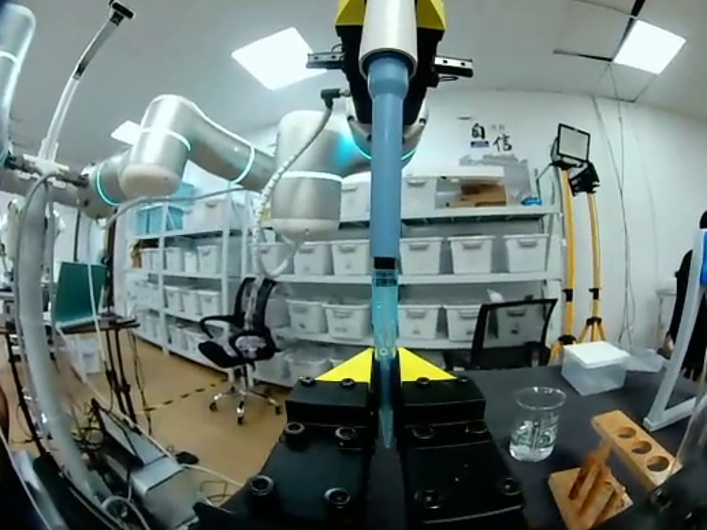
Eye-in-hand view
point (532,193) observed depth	193.2 centimetres
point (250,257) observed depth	231.1 centimetres
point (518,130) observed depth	197.5 centimetres
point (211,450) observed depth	121.9 centimetres
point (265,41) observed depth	156.3 centimetres
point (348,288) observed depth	234.3 centimetres
